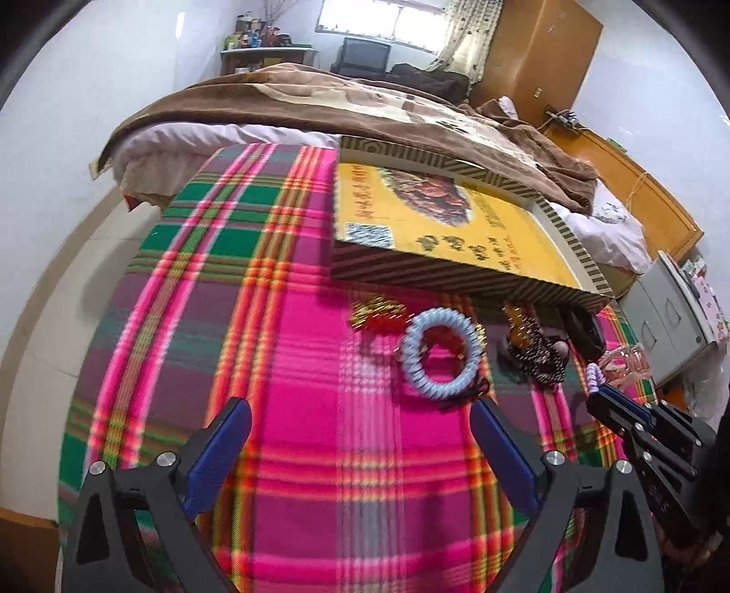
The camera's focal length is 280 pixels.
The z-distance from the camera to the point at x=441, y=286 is 8.2 inches.
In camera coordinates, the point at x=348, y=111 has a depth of 25.8 inches.
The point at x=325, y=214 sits 9.6 inches from the camera.
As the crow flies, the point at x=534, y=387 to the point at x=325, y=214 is 9.1 inches.
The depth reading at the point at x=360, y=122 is 23.2 inches.
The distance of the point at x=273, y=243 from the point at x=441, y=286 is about 5.3 inches.
